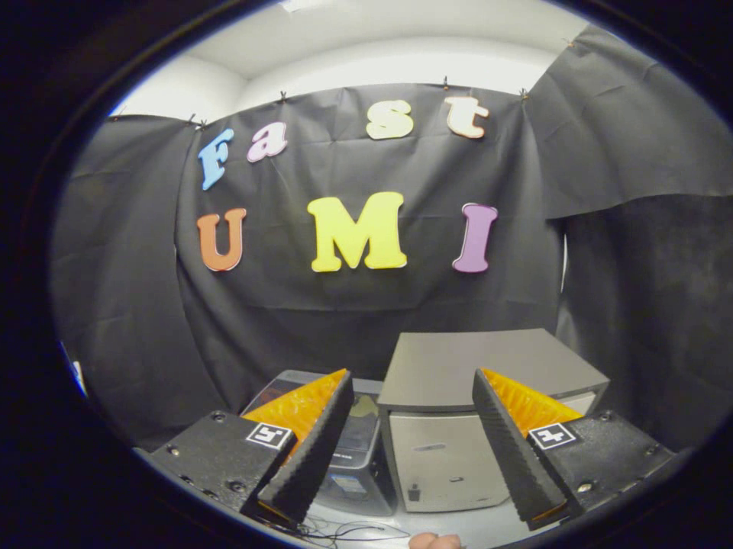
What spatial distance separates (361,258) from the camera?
2.009 ft

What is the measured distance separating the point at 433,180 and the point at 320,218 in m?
0.311

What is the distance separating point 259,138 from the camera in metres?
0.621

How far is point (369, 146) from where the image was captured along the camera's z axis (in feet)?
1.940

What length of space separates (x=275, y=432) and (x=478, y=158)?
0.721 metres

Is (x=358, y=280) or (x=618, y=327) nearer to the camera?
(x=618, y=327)

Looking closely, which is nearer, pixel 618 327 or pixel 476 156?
pixel 618 327

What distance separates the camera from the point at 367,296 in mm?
624

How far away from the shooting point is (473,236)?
0.556 meters

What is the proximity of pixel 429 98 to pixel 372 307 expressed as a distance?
74.4cm

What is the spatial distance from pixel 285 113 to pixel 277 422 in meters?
0.906

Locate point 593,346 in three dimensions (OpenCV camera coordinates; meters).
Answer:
(0.503, 0.194, 0.353)

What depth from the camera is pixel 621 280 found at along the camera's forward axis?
287mm

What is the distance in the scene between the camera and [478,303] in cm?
58.1

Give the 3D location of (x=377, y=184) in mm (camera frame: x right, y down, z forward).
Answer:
(20, -266, 600)

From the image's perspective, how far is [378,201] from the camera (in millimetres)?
593

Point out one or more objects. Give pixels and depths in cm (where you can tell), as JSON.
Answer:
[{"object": "dark washing machine", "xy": [366, 446]}, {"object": "black cloth", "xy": [350, 305], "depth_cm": 63.3}, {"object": "grey box", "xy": [449, 465]}]

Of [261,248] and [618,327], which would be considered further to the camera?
[261,248]
